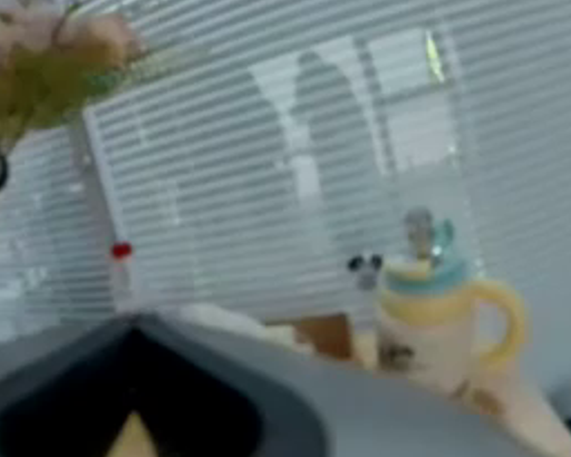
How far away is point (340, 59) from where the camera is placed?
1.523 feet

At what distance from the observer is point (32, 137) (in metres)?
0.478

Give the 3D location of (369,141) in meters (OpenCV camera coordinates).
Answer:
(0.122, -0.118, 0.499)

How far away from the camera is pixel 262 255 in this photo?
54.7cm

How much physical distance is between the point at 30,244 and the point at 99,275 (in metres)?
0.169

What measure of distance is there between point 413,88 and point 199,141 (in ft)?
1.051

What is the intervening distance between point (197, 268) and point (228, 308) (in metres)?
0.086

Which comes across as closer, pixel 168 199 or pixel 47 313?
pixel 168 199

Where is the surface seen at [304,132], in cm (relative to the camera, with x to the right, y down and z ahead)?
(3.2, -13.5, 49.4)

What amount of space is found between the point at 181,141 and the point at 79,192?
21.8 cm

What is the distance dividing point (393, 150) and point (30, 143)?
2.029ft

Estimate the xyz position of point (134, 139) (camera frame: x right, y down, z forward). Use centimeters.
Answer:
(-23.3, -14.1, 48.8)

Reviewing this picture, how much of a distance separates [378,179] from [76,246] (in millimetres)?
522

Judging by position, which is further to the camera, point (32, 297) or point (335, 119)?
point (32, 297)

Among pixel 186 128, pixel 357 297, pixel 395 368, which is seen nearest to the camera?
pixel 395 368

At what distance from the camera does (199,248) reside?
545mm

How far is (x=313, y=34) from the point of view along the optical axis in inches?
17.82

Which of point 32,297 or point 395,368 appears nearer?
point 395,368

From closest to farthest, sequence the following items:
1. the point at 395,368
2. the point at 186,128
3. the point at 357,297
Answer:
the point at 395,368
the point at 186,128
the point at 357,297

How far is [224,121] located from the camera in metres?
0.486

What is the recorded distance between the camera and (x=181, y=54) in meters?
0.453

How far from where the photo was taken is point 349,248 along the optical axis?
1.781 ft

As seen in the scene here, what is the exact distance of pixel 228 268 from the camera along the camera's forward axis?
21.85 inches
